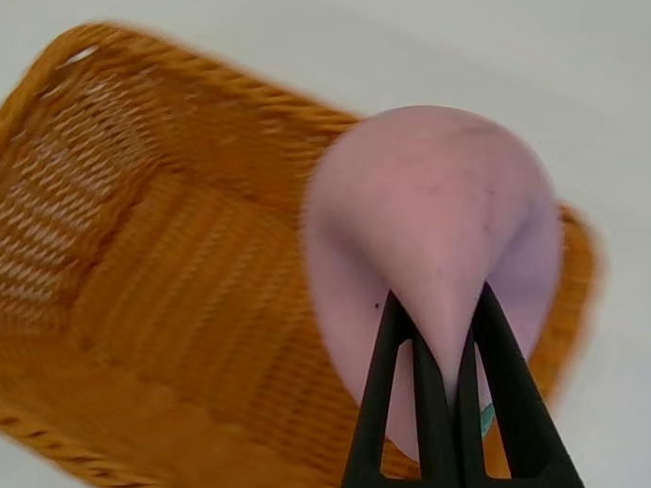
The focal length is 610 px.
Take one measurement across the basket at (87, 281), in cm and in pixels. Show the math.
True span ≈ 19.9 cm
Edges: (75, 476), (281, 89)
Apparent span = √((281 − 75)² + (476 − 89)²) = 438 px
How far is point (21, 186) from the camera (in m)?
0.307
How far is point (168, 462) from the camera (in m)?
0.271
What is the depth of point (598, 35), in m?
0.392
